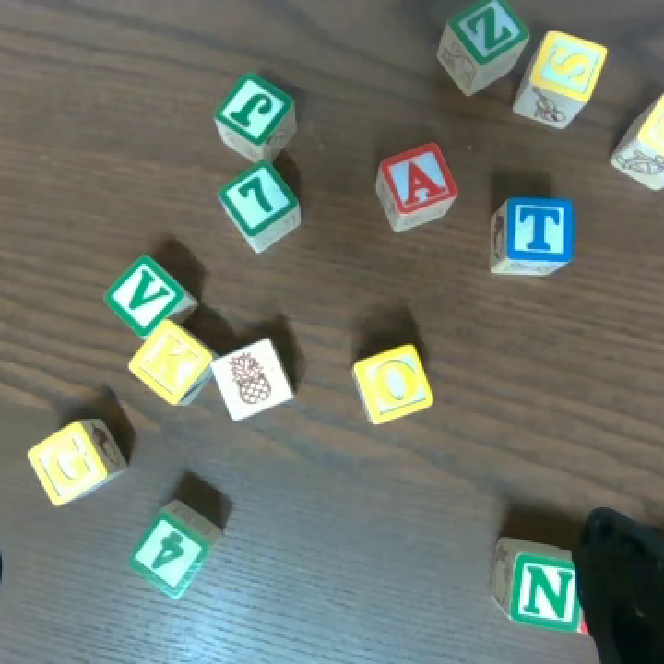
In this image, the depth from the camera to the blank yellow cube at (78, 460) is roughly 280 mm.
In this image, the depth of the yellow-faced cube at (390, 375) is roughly 275 mm.
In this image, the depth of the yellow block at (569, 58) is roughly 286 mm.
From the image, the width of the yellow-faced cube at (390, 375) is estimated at 31 mm.
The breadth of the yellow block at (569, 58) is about 30 mm.
